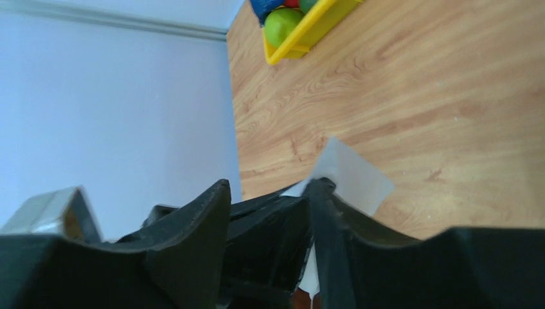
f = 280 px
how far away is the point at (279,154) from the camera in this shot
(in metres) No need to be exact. 0.60
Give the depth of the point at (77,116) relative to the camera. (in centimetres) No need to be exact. 71
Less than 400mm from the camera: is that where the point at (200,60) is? no
